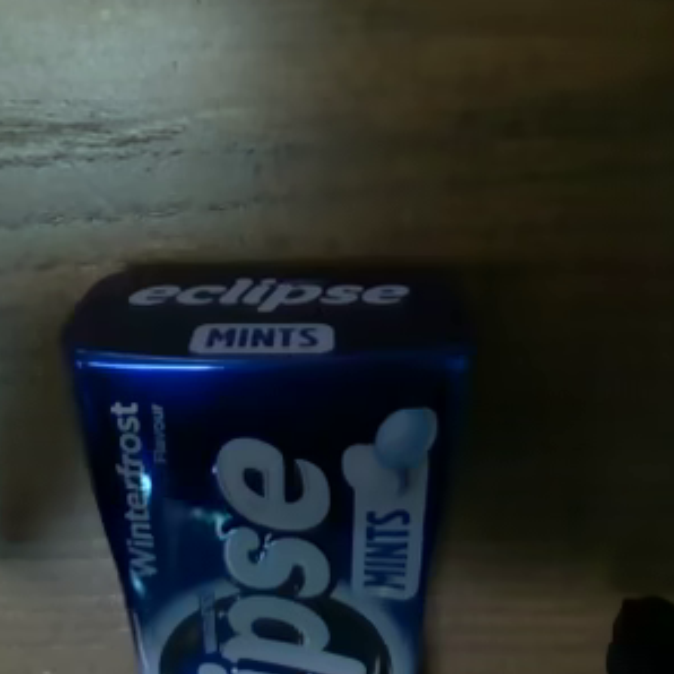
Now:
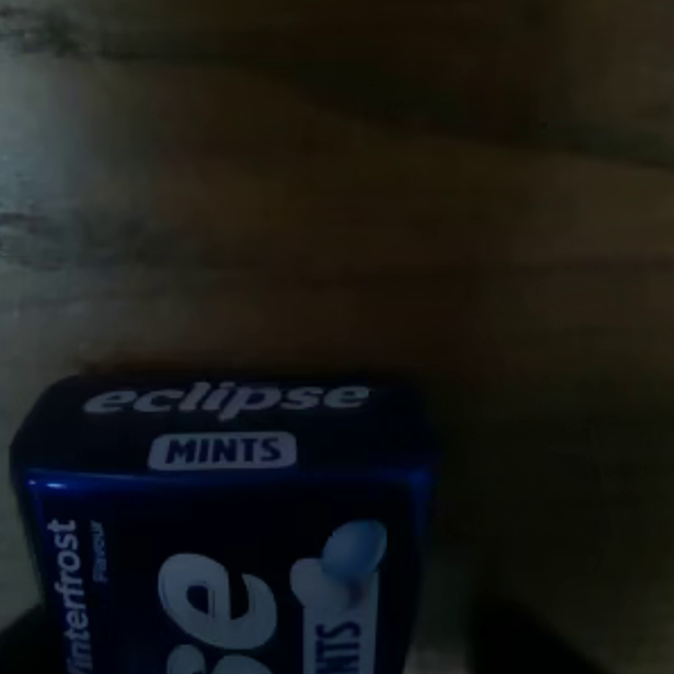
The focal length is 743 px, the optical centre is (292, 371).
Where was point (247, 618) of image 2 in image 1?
moved
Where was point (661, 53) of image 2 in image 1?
out of view
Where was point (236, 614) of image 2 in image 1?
moved
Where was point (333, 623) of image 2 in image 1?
moved
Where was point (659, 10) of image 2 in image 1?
out of view
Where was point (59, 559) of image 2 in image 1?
on the gripper
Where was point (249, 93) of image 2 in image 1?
out of view
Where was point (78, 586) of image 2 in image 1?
on the gripper
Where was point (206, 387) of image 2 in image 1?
on the gripper
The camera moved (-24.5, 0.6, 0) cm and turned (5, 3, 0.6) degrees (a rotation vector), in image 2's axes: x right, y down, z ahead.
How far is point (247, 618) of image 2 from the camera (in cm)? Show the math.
In image 1: it moved, so can't triangulate
Depth ≈ 7.0 cm
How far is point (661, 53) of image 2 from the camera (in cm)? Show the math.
In image 1: out of view, so can't triangulate
Depth ≈ 7.3 cm
